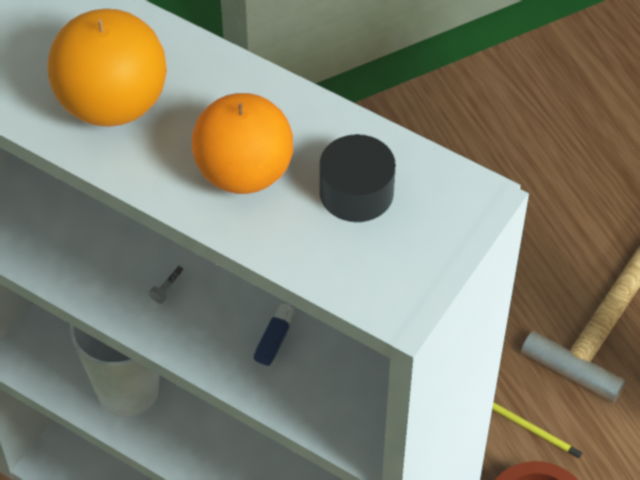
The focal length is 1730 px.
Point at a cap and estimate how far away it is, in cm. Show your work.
Pixel: (357, 178)
Endpoints: (357, 134), (357, 221)
Size in pixels = 221 − 134 = 87 px
Real size ≈ 5.9 cm
Depth = focal length × real size ÷ size in pixels = 1730 × 5.9 ÷ 87 = 117.3 cm
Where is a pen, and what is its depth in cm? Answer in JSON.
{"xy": [536, 430], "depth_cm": 178.6}
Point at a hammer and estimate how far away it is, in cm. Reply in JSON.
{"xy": [590, 340], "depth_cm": 182.6}
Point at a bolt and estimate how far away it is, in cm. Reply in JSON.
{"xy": [161, 291], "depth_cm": 135.9}
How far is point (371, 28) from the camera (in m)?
3.08
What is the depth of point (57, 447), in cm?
176.3
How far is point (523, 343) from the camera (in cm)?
185.4
